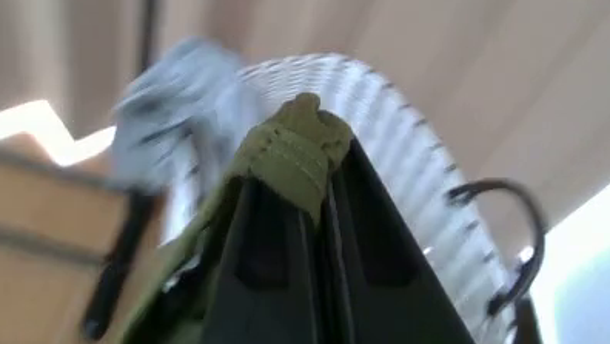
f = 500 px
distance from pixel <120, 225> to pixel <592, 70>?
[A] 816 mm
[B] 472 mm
A
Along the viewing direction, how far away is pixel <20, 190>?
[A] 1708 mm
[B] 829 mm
B
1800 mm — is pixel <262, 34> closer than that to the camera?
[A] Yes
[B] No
A
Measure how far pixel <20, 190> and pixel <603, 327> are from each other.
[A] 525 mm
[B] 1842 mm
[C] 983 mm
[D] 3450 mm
C
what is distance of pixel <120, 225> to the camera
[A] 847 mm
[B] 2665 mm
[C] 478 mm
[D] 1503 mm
A
